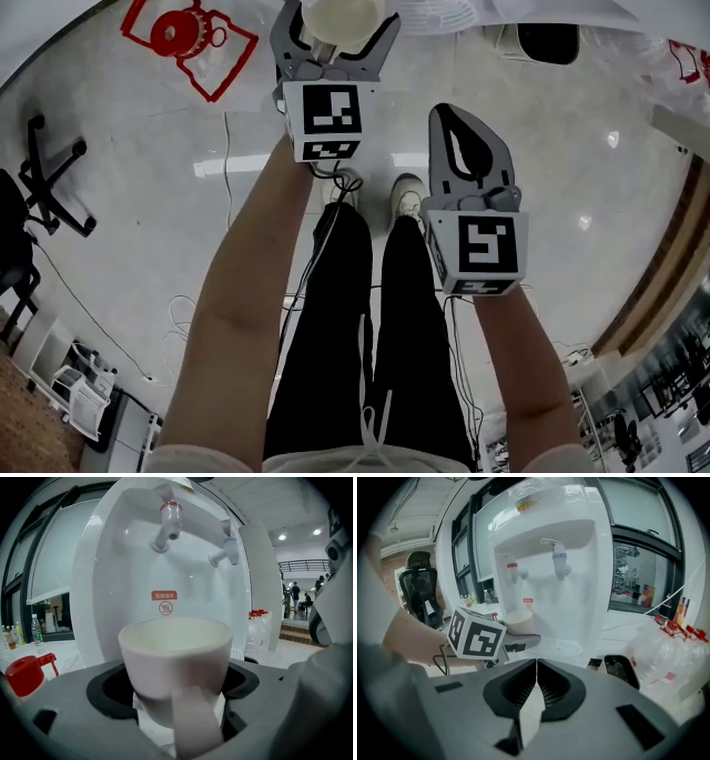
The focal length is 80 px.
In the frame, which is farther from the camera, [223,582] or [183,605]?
[223,582]

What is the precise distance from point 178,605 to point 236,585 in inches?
5.44

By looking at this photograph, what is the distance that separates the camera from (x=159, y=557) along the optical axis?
0.102 metres

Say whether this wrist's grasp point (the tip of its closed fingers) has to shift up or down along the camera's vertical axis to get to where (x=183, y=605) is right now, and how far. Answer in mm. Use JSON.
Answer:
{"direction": "up", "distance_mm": 70}

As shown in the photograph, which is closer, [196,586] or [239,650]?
[196,586]

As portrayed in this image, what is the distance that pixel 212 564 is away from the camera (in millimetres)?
123

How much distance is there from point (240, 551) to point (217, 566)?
95mm

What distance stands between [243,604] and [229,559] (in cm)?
9.7

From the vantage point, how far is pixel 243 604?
0.490ft

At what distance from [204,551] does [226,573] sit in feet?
0.205

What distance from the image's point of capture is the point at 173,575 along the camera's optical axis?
0.098 m

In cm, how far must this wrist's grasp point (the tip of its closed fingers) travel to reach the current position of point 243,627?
15.4

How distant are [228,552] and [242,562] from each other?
0.074m

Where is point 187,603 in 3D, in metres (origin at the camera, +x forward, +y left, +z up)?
(0.112, -0.015, 0.020)

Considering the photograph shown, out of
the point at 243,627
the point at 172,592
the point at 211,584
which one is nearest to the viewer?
the point at 172,592

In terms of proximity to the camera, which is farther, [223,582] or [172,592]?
[223,582]

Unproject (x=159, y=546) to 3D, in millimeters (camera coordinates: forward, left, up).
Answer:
(99, 25, 105)

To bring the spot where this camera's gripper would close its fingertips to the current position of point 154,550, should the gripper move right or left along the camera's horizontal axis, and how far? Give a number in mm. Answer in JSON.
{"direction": "left", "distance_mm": 39}

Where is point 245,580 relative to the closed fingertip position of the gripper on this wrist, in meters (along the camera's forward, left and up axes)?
(0.031, -0.142, 0.133)

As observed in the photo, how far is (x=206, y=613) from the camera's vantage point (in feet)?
0.409

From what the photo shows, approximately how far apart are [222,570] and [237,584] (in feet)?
0.155

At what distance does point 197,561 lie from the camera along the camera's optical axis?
110mm

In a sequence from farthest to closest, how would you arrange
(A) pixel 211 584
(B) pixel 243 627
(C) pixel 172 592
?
(B) pixel 243 627
(A) pixel 211 584
(C) pixel 172 592

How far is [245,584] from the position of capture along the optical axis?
141mm

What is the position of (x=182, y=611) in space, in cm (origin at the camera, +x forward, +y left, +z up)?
(11.9, -0.8, 0.9)

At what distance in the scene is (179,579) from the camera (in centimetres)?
10.1

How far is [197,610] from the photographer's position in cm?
11.7
